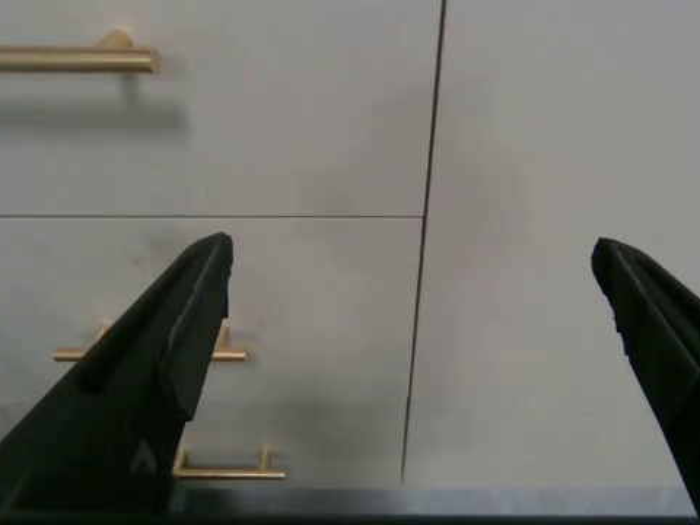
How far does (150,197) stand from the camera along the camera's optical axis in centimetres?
32.2

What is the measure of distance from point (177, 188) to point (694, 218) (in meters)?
0.356

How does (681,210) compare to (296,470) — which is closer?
(681,210)

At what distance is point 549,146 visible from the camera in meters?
0.285

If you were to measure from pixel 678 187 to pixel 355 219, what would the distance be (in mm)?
218

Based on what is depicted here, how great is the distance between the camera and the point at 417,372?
1.504 ft

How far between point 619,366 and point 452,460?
256 millimetres

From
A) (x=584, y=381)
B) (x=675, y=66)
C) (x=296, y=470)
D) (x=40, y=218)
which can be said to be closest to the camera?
(x=675, y=66)

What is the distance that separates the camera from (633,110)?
266mm

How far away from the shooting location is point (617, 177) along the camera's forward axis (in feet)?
0.978

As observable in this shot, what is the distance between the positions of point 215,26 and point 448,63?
0.400 ft

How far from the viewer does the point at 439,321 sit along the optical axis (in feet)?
1.317

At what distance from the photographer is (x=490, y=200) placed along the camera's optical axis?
1.030ft

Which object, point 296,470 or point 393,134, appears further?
point 296,470

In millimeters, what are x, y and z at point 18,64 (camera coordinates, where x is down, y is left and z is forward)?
(-95, 159, 238)

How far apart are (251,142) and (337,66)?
71 mm

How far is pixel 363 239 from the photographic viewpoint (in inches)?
13.42

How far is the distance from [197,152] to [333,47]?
0.349 ft

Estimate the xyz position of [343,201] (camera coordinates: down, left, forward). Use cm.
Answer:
(-4.0, 0.4, 31.9)

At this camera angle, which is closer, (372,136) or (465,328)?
(372,136)

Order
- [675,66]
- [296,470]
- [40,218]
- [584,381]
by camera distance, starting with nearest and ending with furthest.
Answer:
[675,66], [40,218], [584,381], [296,470]

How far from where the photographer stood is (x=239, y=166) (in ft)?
0.994

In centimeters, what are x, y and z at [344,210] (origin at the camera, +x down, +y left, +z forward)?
(-3.5, 0.3, 32.3)
